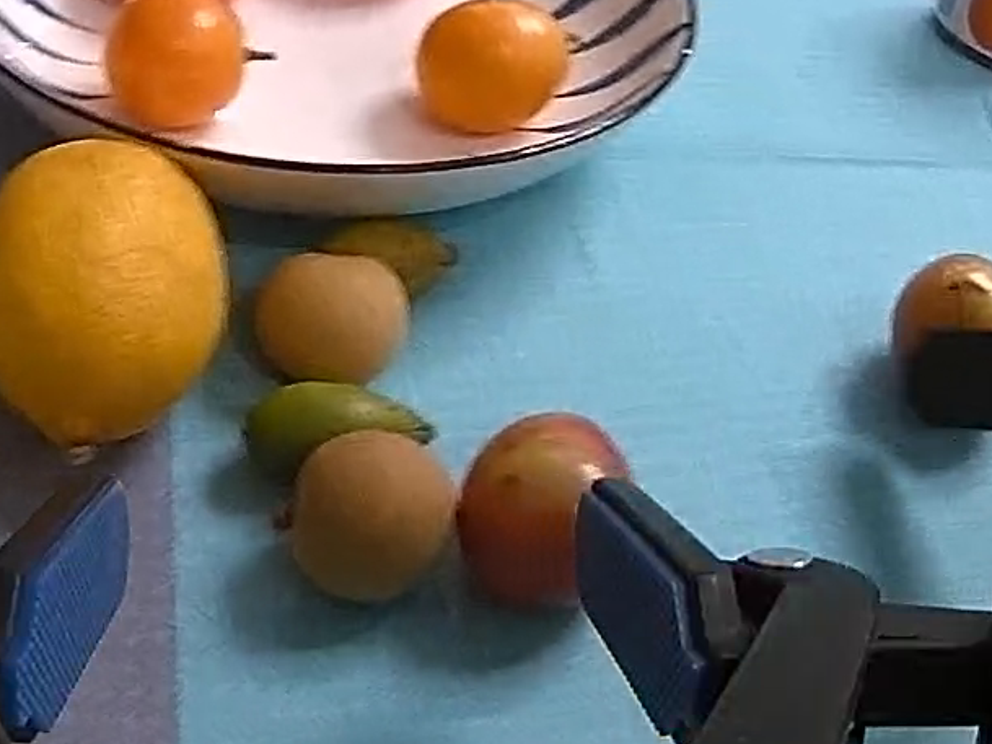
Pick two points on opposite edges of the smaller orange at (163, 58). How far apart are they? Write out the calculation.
True size ≈ 3.1 cm
Edges: (105, 58), (245, 58)
Size in the image = 245 - 105 = 140 px
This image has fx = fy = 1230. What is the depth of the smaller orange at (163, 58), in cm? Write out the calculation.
Depth = focal length * true size / size in the image = 1230 * 3.1 / 140 = 27.2 cm
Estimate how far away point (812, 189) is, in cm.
29.1
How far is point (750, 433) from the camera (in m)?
0.226
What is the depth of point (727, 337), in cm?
24.6
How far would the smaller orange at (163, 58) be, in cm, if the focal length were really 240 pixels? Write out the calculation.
Depth = focal length * true size / size in the image = 240 * 3.1 / 140 = 5.3 cm
